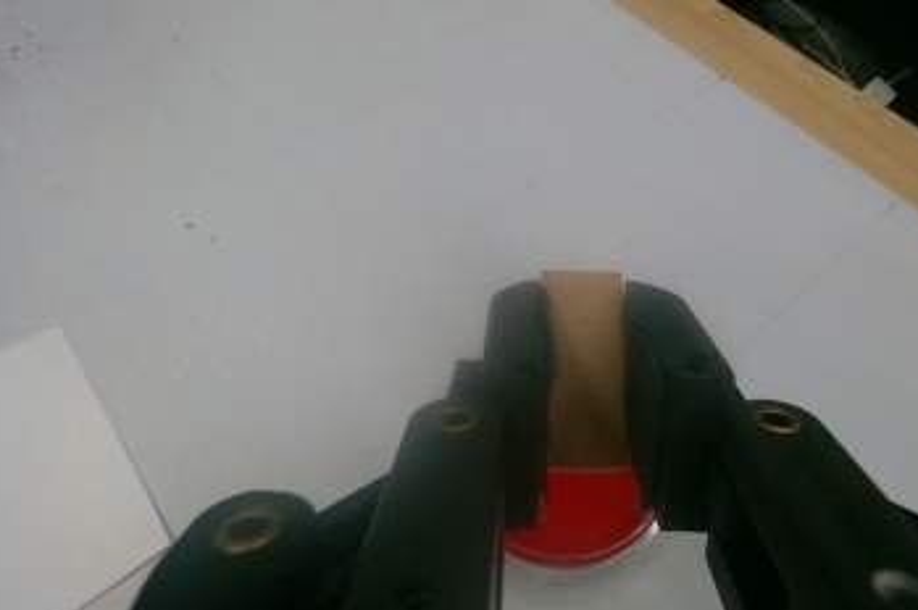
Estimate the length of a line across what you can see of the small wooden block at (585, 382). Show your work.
True size ≈ 3.5 cm
Endpoints: (582, 270), (588, 465)
Apparent size = √((588 − 582)² + (465 − 270)²) = 195 px
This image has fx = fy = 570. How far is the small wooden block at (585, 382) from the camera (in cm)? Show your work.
Distance = focal length × true size / apparent size = 570 × 3.5 / 195 = 10.2 cm
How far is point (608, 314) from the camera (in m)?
0.10
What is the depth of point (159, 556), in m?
0.17
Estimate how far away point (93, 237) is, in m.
0.23
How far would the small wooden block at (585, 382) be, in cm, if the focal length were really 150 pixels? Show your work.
Distance = focal length × true size / apparent size = 150 × 3.5 / 195 = 2.7 cm
